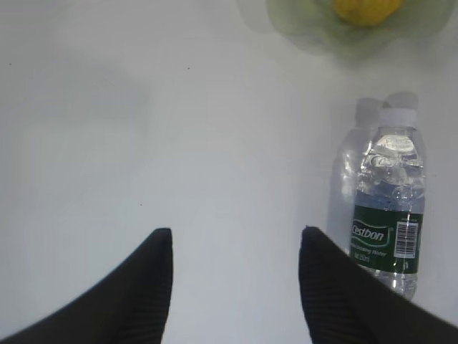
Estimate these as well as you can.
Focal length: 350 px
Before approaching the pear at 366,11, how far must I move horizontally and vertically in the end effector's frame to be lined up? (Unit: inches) Right by 4.8 in; up by 3.3 in.
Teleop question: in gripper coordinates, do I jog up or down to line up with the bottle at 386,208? Down.
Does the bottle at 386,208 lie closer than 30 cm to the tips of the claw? Yes.
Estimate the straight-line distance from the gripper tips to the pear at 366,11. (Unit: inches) 11.6 in.
